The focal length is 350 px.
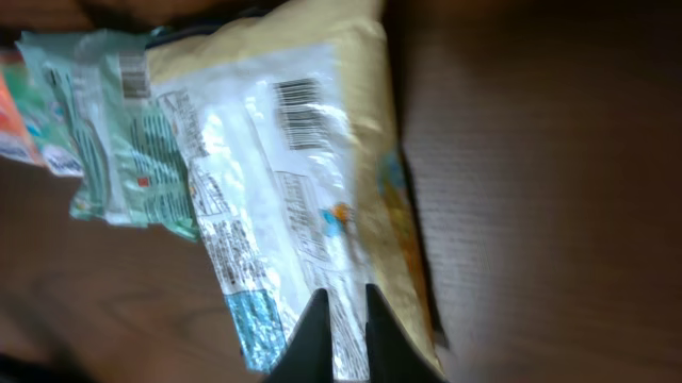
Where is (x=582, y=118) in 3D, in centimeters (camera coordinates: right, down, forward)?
(9.7, -2.8, 13.6)

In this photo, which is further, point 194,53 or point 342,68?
point 194,53

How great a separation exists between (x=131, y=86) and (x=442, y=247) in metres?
0.181

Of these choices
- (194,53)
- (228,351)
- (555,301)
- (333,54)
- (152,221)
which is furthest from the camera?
(228,351)

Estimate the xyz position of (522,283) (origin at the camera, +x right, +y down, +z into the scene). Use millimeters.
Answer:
(93, 47, 174)

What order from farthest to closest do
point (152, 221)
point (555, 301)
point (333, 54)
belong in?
point (152, 221) > point (555, 301) > point (333, 54)

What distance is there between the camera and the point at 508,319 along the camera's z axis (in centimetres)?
18.5

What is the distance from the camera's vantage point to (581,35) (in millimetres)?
125

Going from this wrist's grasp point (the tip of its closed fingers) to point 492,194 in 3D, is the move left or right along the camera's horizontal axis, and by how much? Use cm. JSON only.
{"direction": "right", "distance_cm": 7.2}

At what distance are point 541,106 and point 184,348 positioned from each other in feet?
1.116

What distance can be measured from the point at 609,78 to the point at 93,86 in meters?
0.227

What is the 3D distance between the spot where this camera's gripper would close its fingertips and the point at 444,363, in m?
0.155

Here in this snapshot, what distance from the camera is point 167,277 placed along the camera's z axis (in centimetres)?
28.0

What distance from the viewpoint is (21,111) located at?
19.9 cm

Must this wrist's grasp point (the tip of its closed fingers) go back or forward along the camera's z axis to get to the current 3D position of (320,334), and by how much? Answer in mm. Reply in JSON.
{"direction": "back", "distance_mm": 26}

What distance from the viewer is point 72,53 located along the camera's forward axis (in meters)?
0.171

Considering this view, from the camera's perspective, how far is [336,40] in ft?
0.396

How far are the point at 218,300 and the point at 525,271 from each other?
0.705 ft

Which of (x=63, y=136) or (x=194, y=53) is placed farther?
(x=63, y=136)

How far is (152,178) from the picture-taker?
0.187 m

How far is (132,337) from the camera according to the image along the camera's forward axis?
0.347 meters

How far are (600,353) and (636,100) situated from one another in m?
0.128

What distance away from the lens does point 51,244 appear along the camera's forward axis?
12.79 inches

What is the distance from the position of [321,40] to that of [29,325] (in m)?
0.538

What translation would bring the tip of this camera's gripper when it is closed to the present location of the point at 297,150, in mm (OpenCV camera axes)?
(-16, -51, 46)

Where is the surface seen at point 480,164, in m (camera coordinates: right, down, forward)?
(0.064, -0.012, 0.157)
